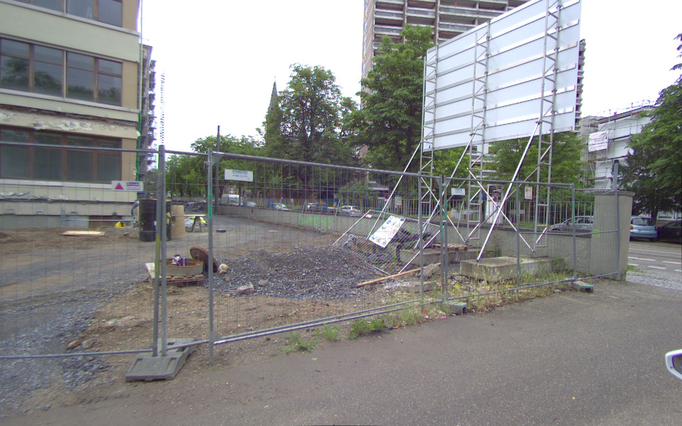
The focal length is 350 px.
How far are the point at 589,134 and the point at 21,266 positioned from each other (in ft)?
158

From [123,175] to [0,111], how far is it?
19.0ft

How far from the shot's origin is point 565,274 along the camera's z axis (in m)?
7.89

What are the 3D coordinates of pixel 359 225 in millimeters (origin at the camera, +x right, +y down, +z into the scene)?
(732, 434, 16366)

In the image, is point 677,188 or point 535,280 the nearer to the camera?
point 535,280

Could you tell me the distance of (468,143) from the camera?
33.7ft

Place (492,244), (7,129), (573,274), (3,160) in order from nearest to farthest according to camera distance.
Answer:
(573,274) < (492,244) < (7,129) < (3,160)

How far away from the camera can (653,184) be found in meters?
25.6

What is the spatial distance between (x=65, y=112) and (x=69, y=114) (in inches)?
6.8

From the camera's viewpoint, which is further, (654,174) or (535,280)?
(654,174)

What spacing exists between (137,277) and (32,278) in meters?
1.88

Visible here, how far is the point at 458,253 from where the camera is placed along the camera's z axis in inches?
377

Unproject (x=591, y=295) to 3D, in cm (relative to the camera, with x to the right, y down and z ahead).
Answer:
(448, 139, 630)

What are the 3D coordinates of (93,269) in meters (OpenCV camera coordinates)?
(-5.31, 1.09, 7.42)

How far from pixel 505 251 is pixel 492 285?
3.77 m

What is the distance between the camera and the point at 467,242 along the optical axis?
36.1ft

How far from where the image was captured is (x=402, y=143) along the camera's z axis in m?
20.3

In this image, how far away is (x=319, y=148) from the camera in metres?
27.1

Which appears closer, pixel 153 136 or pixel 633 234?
pixel 633 234

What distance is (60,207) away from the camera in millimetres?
18319

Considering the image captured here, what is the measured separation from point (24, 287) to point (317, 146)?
24049mm

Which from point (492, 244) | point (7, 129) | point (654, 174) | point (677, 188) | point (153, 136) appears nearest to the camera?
point (492, 244)

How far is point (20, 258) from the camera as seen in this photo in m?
8.42
